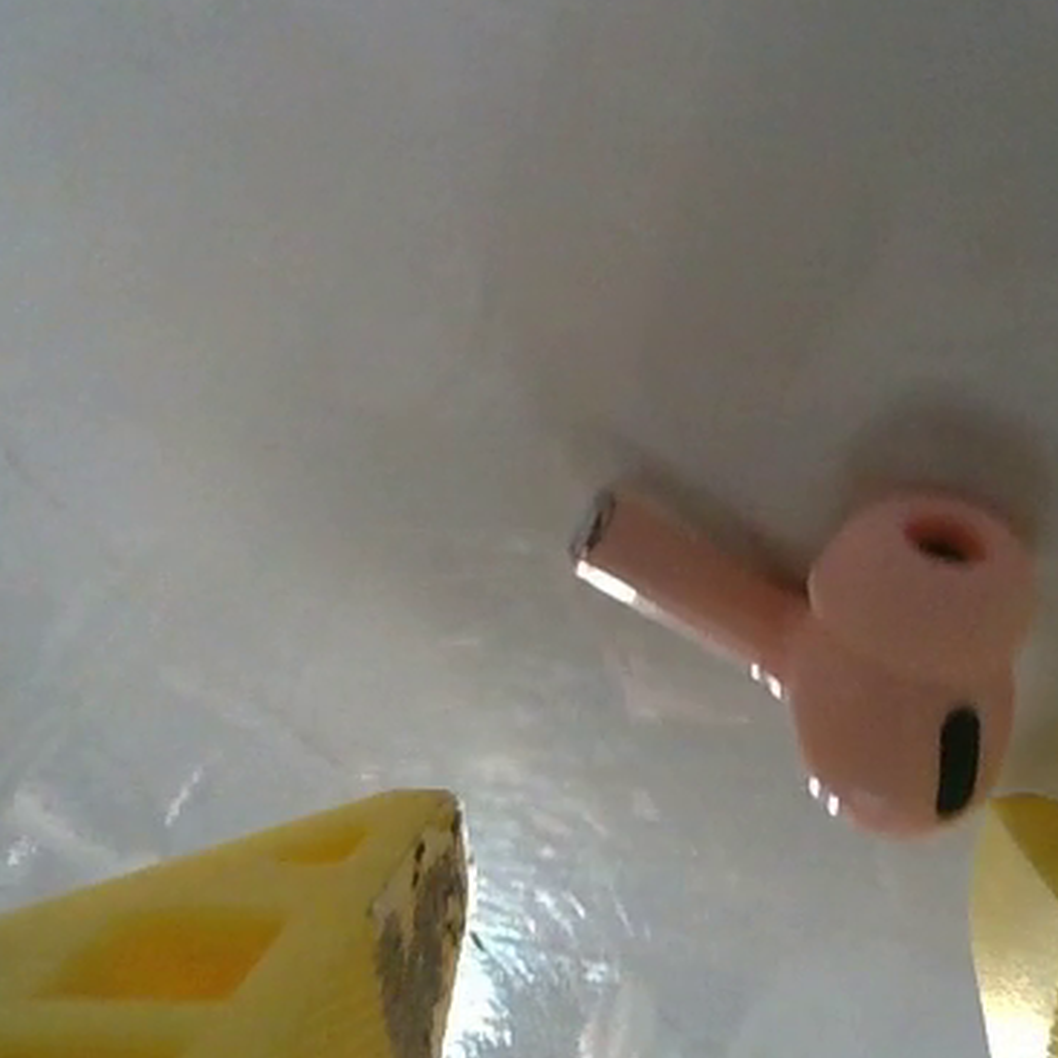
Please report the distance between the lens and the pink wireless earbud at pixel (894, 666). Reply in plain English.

Somewhere near 2.7 in.

